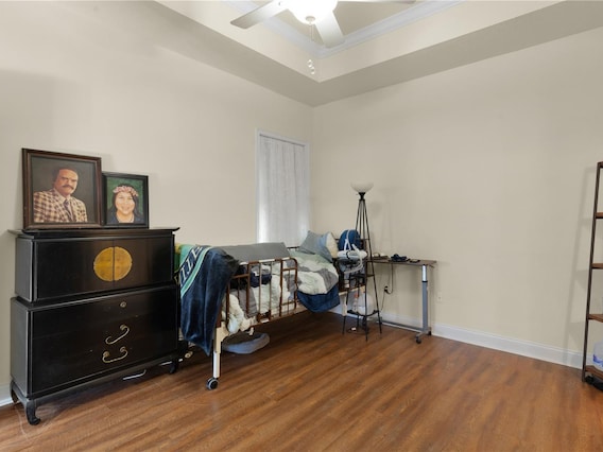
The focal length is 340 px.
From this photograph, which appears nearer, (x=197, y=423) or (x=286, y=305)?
(x=197, y=423)

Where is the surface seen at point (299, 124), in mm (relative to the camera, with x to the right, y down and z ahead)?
(-16, -1306, 4356)

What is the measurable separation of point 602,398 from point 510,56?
9.16 feet

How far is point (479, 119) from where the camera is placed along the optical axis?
10.4 ft

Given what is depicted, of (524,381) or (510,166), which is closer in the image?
(524,381)

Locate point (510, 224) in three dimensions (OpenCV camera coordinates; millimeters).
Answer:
(1887, -14, 2980)

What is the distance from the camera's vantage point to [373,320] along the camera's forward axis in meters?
3.89

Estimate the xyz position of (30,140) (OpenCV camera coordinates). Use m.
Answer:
(-1.81, -0.57, 2.33)

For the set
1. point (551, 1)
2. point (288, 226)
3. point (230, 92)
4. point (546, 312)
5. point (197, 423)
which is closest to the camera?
point (197, 423)

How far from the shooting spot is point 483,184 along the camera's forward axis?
123 inches

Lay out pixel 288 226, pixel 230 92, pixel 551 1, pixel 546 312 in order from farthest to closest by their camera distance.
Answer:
pixel 288 226
pixel 230 92
pixel 546 312
pixel 551 1

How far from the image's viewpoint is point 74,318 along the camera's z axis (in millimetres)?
2118

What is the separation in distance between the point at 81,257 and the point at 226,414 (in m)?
1.32

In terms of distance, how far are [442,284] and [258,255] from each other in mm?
1902

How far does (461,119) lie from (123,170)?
10.2 feet

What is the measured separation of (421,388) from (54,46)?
3504 mm

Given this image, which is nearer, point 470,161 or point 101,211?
point 101,211

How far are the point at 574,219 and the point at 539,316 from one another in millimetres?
873

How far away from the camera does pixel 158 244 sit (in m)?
2.49

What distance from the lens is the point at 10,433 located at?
1926 mm

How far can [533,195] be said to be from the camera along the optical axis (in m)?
2.86

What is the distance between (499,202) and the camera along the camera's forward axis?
3.04m

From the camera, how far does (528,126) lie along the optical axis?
9.45 feet
